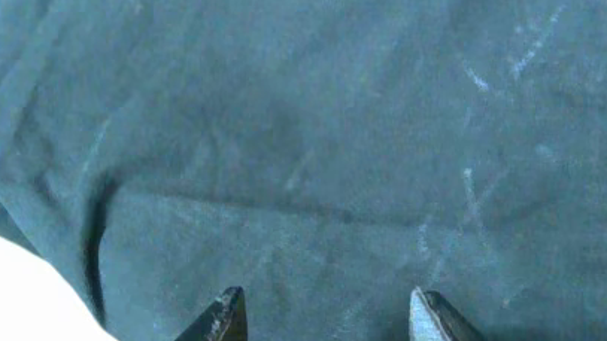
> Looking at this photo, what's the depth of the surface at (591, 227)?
13 cm
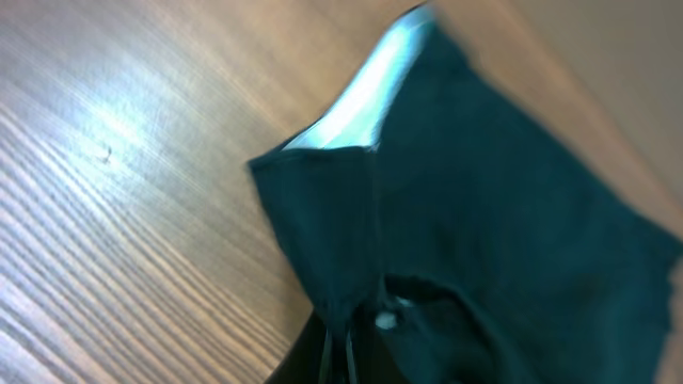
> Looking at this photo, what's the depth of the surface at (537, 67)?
45 cm
